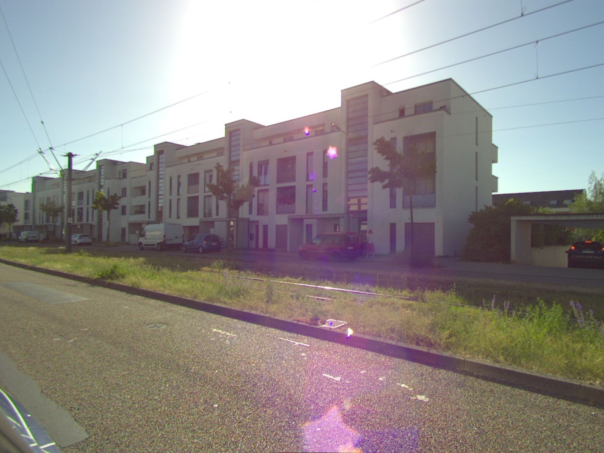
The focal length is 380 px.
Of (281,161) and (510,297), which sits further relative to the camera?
(281,161)

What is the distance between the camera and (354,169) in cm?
3181

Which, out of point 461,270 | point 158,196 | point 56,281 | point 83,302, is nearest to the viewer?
point 83,302

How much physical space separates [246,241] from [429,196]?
17473mm

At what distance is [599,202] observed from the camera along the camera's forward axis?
159 ft

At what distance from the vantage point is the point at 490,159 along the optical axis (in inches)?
1337

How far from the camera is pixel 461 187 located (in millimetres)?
27843

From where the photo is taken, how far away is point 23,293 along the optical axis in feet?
30.7

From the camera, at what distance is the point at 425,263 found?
59.9ft

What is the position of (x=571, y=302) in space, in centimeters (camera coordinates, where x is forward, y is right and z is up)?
(790, 581, -159)

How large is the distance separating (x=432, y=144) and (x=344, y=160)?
6.95 meters

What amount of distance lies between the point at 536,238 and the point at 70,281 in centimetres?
2370

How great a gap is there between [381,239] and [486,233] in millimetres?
7957

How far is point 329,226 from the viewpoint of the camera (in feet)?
109

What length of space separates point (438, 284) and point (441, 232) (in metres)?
14.7

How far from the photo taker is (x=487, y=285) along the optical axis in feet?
37.0

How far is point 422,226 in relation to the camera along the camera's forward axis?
85.9 feet

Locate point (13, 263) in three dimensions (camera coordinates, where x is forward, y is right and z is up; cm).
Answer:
(1777, -1320, -163)

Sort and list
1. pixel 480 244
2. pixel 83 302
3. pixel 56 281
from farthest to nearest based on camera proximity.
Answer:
1. pixel 480 244
2. pixel 56 281
3. pixel 83 302

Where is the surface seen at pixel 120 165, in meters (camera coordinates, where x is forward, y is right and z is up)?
(61.68, -29.03, 9.46)

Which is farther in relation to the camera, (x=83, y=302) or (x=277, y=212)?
(x=277, y=212)

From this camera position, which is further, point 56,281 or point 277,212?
point 277,212

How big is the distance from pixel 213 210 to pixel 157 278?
32.3m
